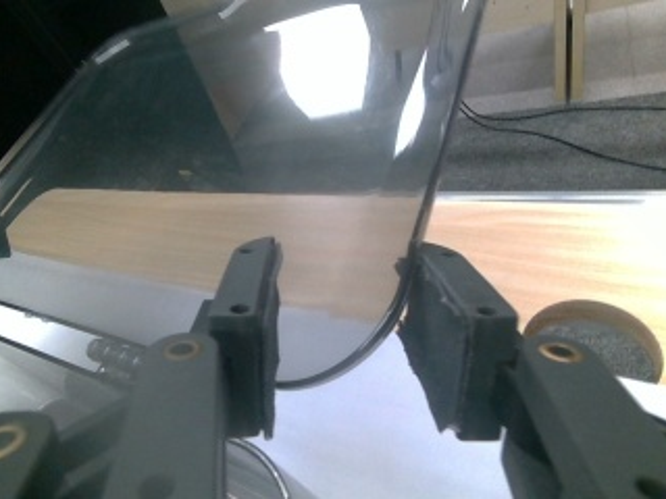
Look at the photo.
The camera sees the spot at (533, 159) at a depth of 119 centimeters.
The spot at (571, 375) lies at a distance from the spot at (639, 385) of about 12 centimeters.
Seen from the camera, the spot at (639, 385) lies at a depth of 16 centimeters.
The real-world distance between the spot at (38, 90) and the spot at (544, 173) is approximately 135 centimeters.
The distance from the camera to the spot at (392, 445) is 17 centimeters.
